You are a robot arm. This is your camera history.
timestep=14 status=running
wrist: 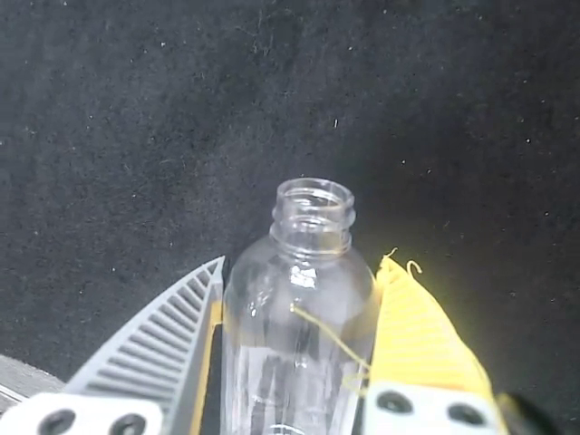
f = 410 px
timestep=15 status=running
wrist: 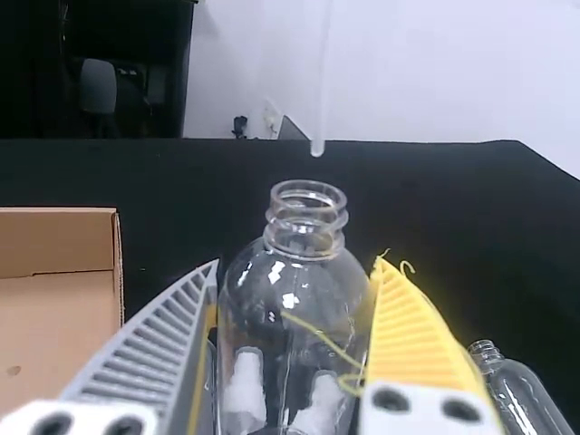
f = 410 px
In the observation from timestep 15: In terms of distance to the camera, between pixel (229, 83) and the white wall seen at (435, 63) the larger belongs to pixel (229, 83).
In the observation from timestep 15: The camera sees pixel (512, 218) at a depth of 53 cm.
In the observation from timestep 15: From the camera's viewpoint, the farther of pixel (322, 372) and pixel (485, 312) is pixel (485, 312).
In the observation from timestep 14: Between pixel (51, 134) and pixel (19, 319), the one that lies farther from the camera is pixel (19, 319).
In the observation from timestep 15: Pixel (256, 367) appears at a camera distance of 11 cm.
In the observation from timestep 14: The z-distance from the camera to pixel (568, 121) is 16 cm.
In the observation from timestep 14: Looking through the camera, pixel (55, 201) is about 18 cm away.
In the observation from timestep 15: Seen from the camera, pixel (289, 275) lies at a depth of 11 cm.
